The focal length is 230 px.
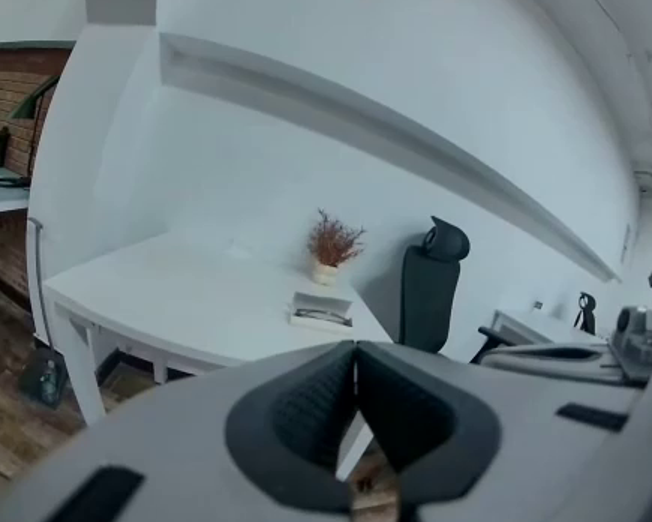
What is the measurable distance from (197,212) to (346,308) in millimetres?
691

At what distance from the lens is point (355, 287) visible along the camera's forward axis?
1053 millimetres

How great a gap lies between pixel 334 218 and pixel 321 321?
51.1 cm

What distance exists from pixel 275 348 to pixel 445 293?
2.964 feet

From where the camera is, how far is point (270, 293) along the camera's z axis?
2.207 feet

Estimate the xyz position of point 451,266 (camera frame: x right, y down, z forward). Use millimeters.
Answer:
(632, 39, 1038)

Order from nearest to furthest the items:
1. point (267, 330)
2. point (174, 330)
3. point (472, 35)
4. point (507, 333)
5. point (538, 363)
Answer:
point (538, 363) → point (174, 330) → point (267, 330) → point (472, 35) → point (507, 333)

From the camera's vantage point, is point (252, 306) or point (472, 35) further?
point (472, 35)

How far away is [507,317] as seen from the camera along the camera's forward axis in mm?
1238

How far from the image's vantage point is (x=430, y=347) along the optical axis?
1.001 metres

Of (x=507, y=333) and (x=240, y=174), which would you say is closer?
(x=240, y=174)

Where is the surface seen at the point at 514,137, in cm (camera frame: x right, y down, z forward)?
(97.5, -63.0, 82.2)

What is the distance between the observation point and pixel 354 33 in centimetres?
59.6

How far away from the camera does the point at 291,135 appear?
0.823 metres

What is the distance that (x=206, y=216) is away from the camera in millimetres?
858

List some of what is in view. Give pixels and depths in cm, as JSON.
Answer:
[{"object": "case", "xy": [323, 311], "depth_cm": 59.5}]

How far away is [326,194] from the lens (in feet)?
2.995

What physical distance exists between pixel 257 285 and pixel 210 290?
15.1 centimetres
